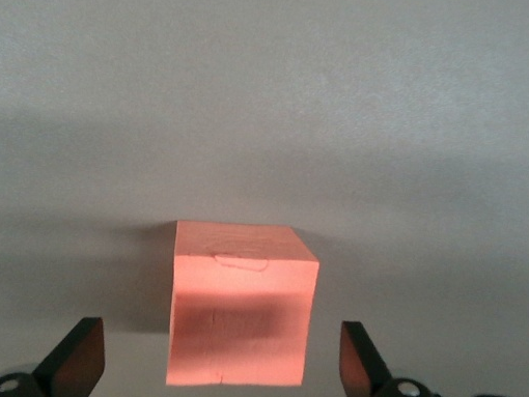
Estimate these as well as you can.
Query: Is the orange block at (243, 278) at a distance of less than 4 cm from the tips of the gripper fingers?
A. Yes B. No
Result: A
